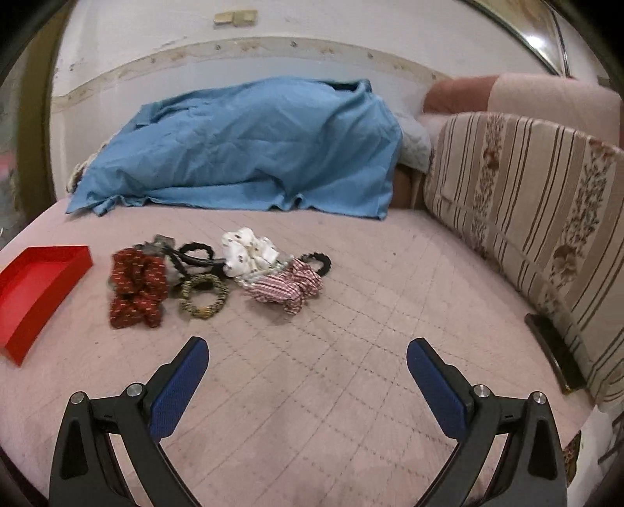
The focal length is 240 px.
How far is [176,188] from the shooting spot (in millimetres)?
539

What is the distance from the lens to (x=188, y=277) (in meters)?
0.265

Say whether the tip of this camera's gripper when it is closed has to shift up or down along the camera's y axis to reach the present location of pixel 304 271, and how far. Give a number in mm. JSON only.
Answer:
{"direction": "up", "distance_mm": 34}

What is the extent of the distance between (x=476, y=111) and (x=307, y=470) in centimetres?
85.7

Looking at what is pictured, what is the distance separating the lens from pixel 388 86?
27.97 inches

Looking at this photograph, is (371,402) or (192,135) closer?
(371,402)

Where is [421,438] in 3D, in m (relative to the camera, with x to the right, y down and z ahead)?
(0.093, 0.138, 0.143)

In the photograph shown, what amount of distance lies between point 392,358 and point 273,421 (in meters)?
0.128

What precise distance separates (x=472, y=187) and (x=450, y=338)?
15.70 inches

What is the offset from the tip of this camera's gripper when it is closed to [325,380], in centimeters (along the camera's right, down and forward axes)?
(1.4, 6.0, 6.5)

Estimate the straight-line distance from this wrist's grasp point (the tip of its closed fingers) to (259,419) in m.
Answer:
0.092

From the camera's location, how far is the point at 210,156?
0.514m

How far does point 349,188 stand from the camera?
0.579 m

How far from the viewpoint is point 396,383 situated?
0.627 ft

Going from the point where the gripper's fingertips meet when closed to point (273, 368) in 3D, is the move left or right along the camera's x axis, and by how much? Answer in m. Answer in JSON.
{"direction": "left", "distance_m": 0.032}

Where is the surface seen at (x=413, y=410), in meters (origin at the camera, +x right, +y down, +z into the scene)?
(0.091, 0.122, 0.166)

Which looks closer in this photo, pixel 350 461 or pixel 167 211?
pixel 350 461

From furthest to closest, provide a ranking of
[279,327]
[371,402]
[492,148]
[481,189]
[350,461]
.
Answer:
1. [481,189]
2. [492,148]
3. [279,327]
4. [371,402]
5. [350,461]

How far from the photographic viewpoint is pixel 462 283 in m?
0.343

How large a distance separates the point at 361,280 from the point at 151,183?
0.593 m

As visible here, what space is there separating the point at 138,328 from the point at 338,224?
1.340ft

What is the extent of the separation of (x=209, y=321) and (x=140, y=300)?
0.082 m

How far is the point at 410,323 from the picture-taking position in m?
0.261

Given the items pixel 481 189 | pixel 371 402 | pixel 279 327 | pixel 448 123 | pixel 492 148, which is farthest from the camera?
pixel 448 123

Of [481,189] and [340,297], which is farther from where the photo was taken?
[481,189]

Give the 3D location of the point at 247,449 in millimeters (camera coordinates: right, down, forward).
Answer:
(-44, 130, 133)

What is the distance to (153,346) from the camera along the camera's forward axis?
0.196m
